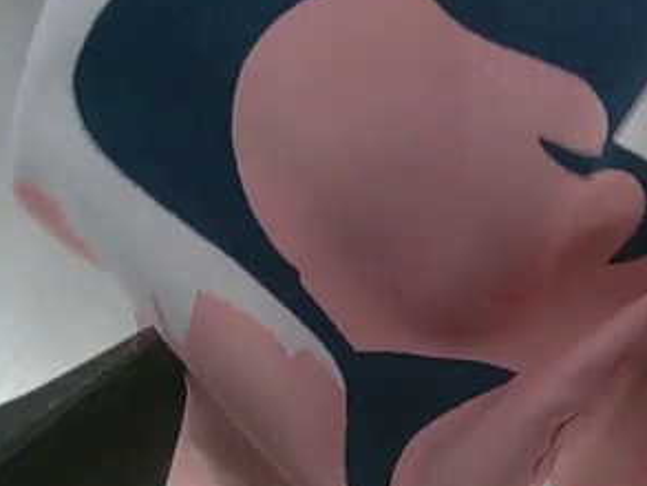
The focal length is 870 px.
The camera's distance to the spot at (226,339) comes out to 12.6 centimeters.
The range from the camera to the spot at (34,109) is 13.0 centimeters.
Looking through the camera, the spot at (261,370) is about 12.5 centimeters away.
